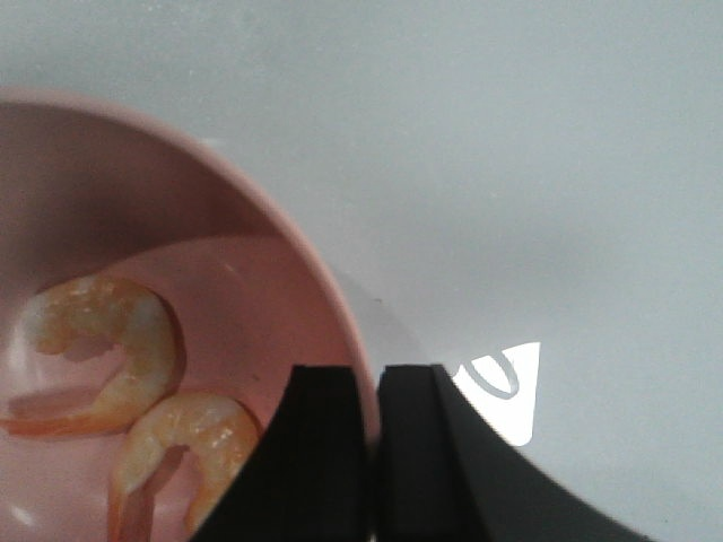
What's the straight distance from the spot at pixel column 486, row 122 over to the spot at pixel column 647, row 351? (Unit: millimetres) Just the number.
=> 83
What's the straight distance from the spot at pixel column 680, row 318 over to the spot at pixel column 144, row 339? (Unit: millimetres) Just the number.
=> 154
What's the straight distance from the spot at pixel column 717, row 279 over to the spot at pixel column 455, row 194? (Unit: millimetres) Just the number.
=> 80
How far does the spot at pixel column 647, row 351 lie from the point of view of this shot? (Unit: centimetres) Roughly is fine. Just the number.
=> 17
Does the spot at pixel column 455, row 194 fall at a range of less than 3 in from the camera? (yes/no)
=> no
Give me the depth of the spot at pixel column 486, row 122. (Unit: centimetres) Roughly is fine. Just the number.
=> 16
